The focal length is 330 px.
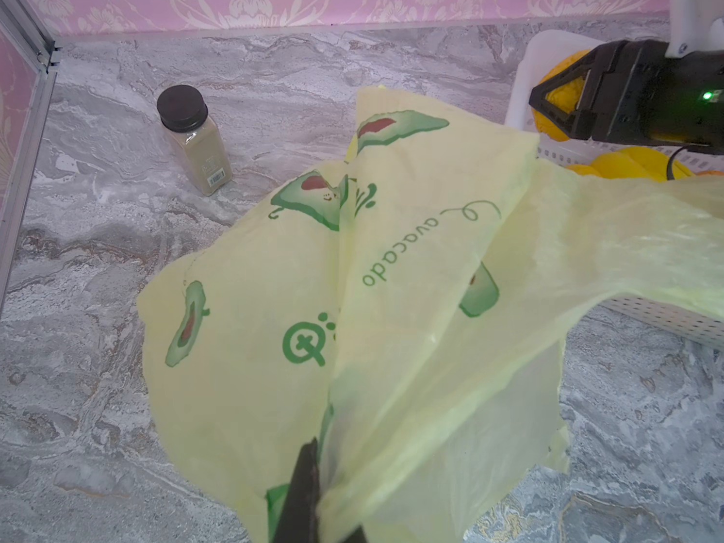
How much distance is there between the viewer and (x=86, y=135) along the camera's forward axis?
1.221 feet

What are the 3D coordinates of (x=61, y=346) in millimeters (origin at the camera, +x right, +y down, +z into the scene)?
(-298, 69, 287)

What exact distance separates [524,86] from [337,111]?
217 mm

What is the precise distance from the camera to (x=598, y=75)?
0.963ft

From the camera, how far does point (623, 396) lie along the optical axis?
366 millimetres

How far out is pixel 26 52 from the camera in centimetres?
42.1

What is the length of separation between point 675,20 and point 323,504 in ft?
1.265

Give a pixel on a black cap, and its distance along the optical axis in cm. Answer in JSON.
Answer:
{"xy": [183, 107], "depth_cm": 28.1}

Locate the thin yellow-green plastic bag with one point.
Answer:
(403, 299)

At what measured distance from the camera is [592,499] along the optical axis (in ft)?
1.071

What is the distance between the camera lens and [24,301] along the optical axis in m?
0.295

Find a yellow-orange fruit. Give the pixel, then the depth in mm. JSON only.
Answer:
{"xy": [564, 94], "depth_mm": 338}

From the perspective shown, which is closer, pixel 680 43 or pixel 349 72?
pixel 680 43

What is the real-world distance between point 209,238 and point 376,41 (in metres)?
0.380

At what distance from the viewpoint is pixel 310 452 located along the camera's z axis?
0.085m

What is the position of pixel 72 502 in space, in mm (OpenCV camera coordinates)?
(-249, 186, 249)

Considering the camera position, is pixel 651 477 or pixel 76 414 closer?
pixel 76 414

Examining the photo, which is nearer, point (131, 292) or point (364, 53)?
point (131, 292)

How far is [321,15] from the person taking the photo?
0.510 metres

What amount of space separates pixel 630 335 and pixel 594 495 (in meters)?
0.161
